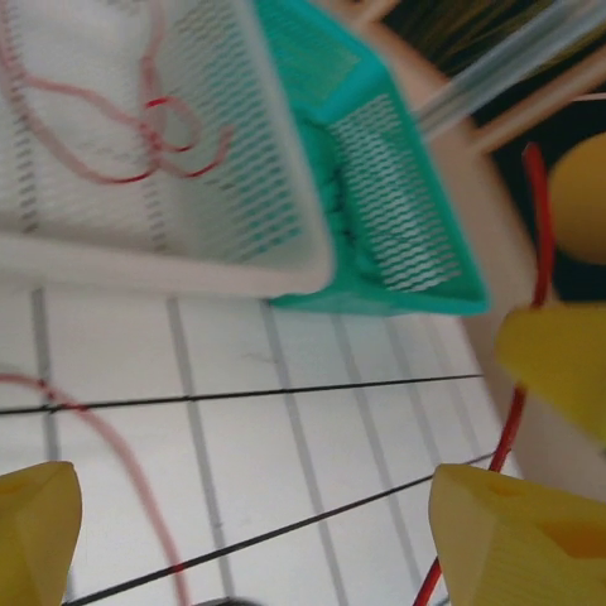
<question>State the gripper-frame displacement from the fingertips to the blurred yellow block.
A) right by 3 inches; up by 0 inches; forward by 1 inch
B) left by 3 inches; up by 0 inches; forward by 1 inch</question>
<answer>A)</answer>
